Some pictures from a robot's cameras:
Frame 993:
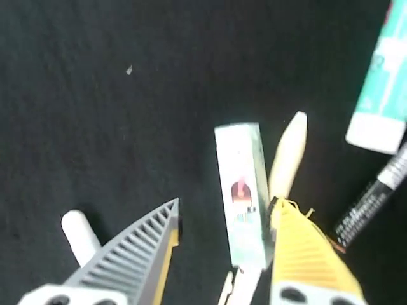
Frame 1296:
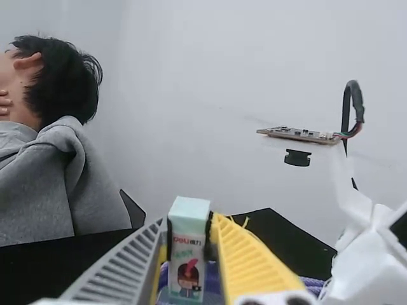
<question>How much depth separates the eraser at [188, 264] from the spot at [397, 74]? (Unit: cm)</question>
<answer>43.6 cm.</answer>
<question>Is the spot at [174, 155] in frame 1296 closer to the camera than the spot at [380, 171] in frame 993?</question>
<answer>No.</answer>
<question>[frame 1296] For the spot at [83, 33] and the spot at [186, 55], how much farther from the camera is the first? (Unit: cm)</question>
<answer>43.3 cm.</answer>
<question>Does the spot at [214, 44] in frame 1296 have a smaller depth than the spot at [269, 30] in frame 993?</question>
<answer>No.</answer>
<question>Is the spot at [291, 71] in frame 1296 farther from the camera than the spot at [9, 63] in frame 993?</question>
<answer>Yes.</answer>
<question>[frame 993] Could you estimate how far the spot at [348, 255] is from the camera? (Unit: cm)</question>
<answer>15.2 cm.</answer>
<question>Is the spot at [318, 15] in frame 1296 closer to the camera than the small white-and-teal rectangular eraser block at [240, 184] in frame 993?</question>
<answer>No.</answer>
